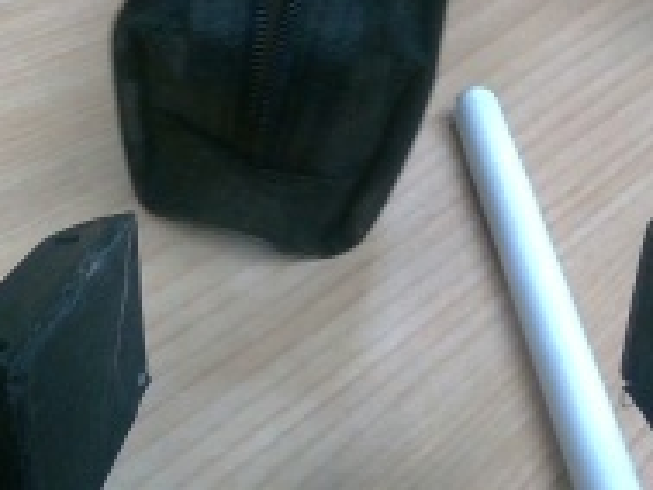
**Report the depth value at the pen seen at <564, 350>. Answer in cm. Digits only.**
16.2

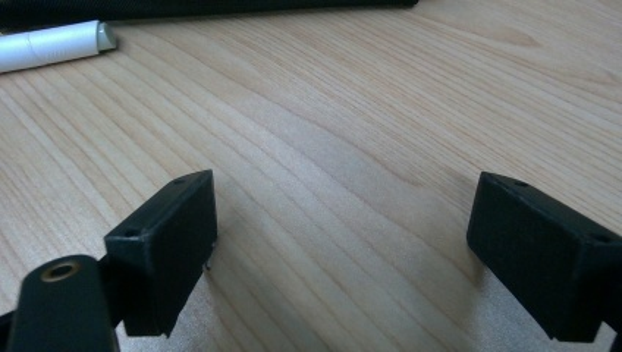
**Report the depth value at point <527, 233>. Answer in cm. Digits only.**
6.9

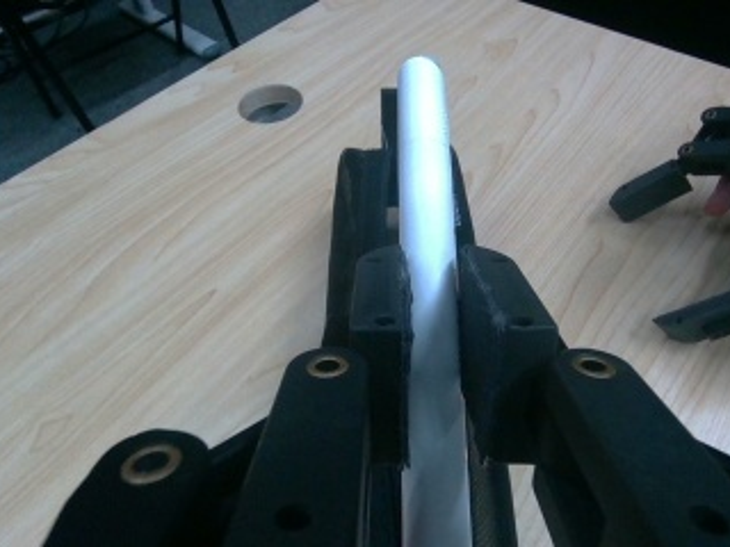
**Report the depth value at the long black case seen at <359, 210>. Answer in cm. Digits only.**
22.8

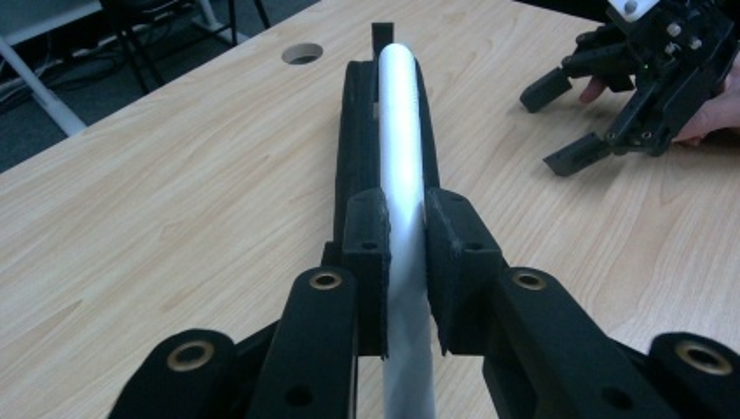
**Report the depth value at the tube seen at <402, 157>. Answer in cm. Digits only.**
11.2

